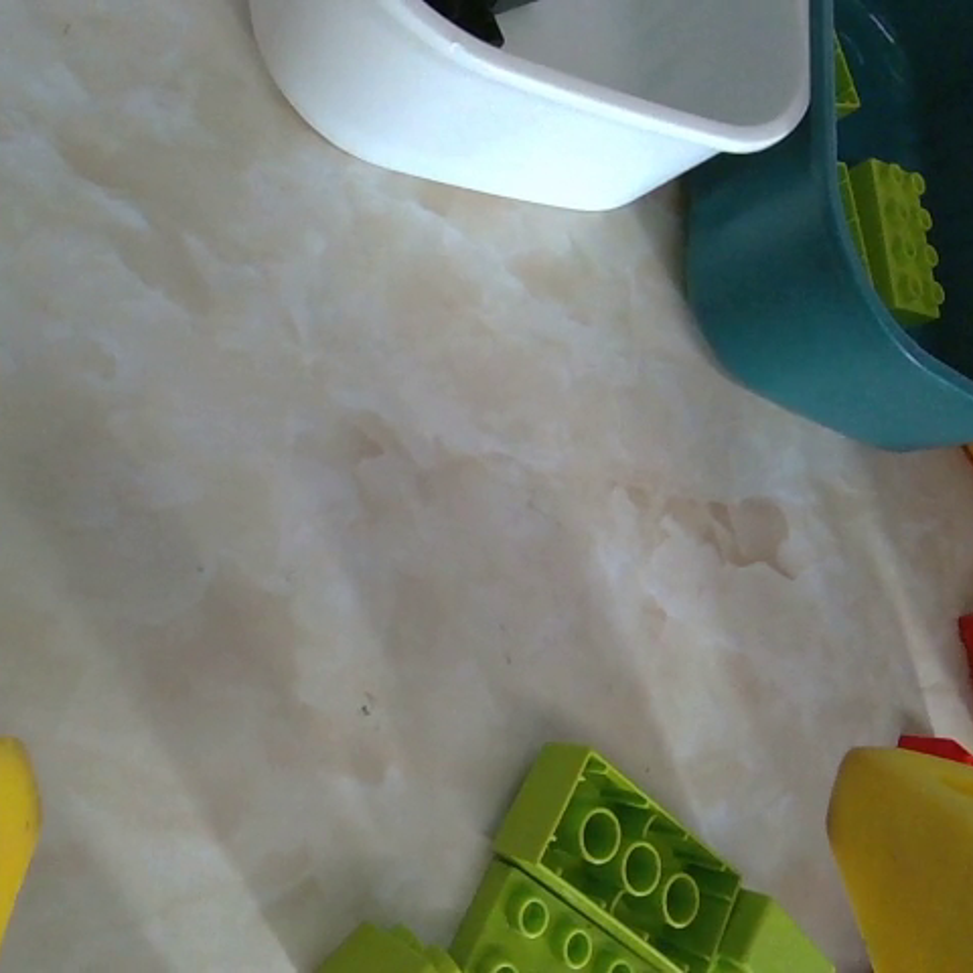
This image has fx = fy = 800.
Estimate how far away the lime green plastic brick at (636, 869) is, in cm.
21.5
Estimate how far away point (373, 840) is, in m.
0.192
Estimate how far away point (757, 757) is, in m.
0.258
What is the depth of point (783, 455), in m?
0.293
